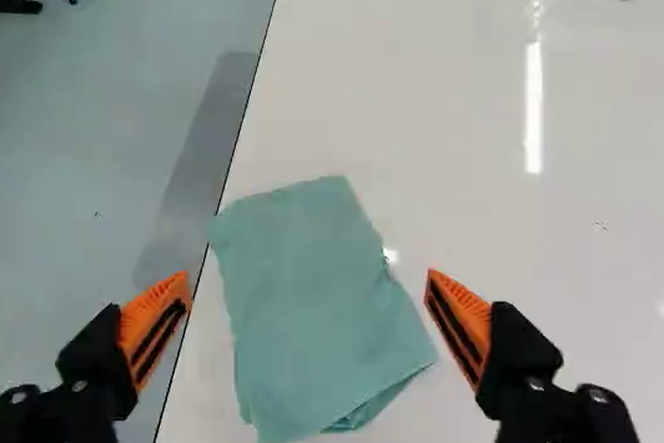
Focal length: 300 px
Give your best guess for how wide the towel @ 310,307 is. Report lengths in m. 0.173
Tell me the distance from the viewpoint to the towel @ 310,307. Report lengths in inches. 11.2
